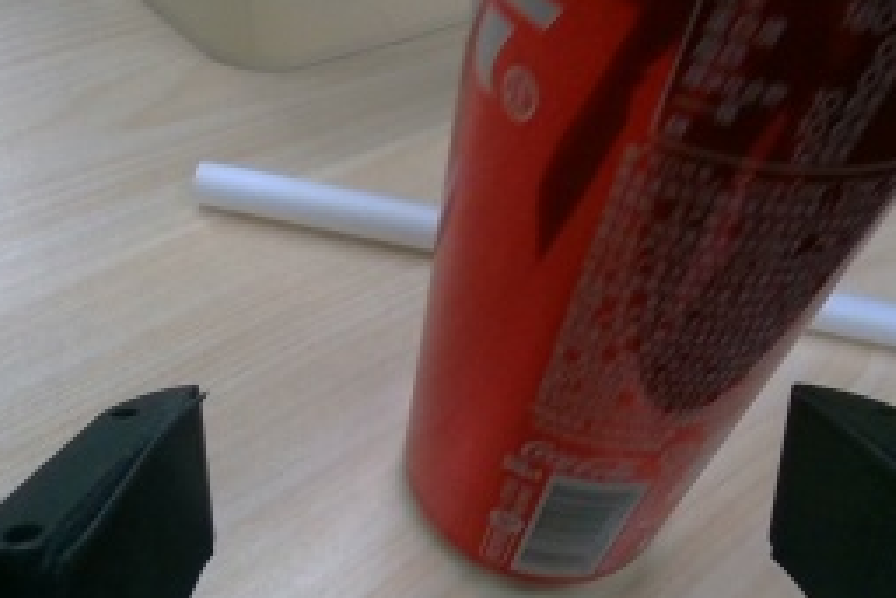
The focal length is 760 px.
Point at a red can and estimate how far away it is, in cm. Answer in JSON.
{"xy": [708, 106], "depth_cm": 7.3}
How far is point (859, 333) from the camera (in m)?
0.205
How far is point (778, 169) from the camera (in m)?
0.076
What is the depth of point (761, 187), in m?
0.078
